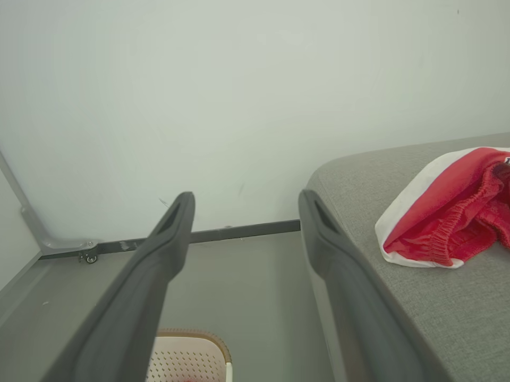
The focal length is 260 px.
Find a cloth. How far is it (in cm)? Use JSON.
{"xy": [488, 195], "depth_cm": 22.7}
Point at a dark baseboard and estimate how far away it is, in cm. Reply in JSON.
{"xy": [235, 232], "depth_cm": 95.1}
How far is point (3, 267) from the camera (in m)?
0.800
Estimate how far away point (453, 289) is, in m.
0.238
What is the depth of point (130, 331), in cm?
6.2
